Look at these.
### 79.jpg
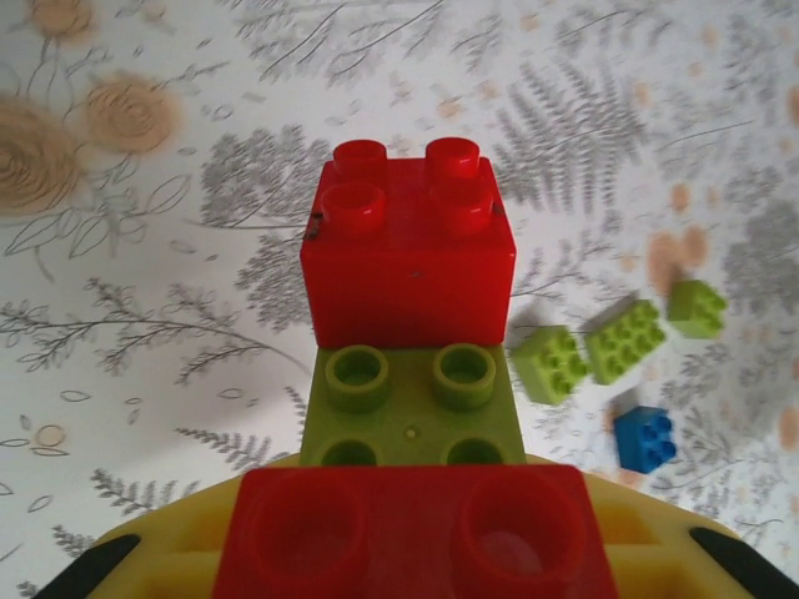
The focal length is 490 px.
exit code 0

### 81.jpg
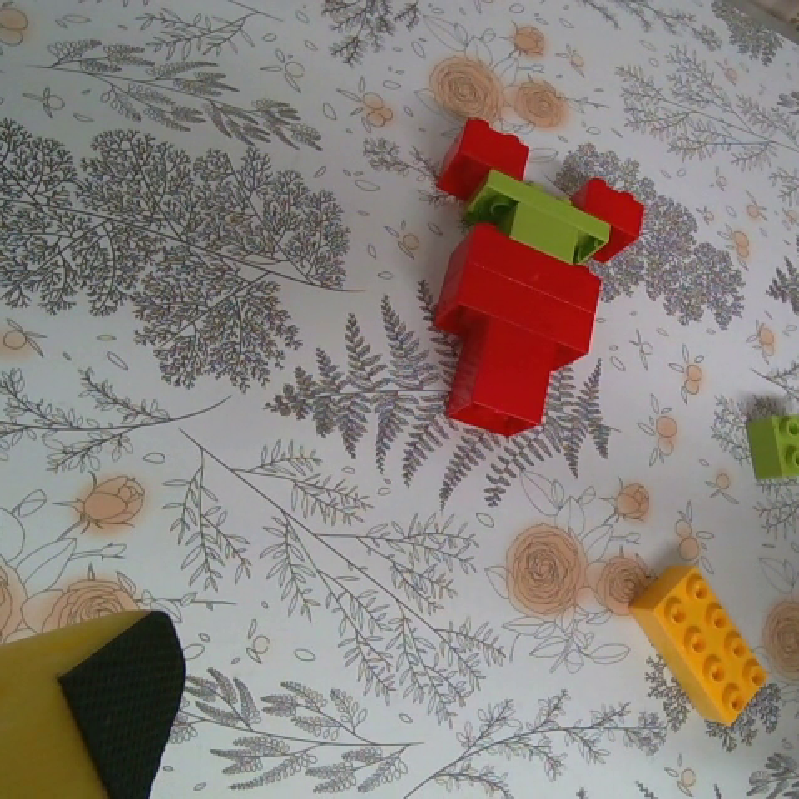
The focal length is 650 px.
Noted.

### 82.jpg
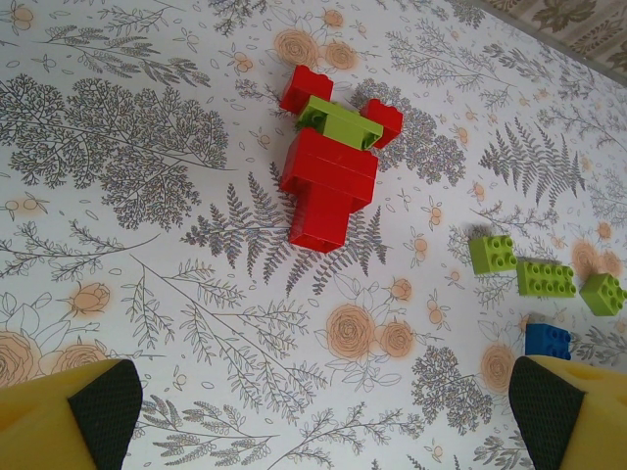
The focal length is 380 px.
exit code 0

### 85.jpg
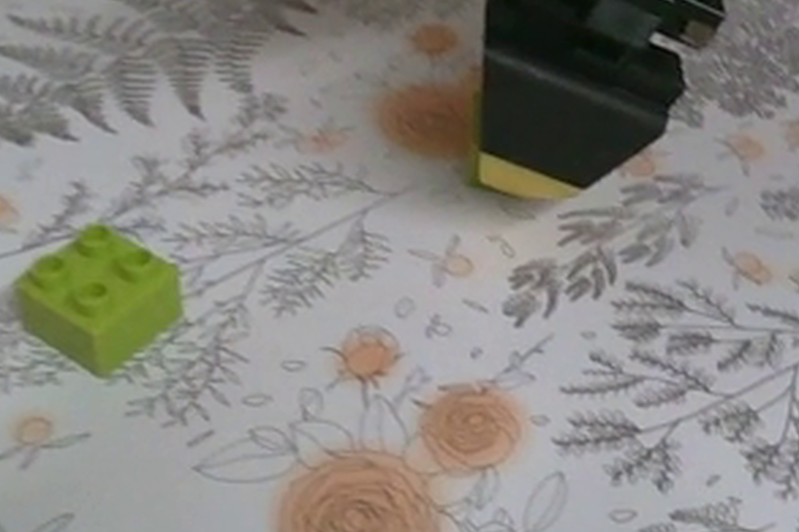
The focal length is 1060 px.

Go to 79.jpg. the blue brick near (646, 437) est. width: 3.4 centimetres
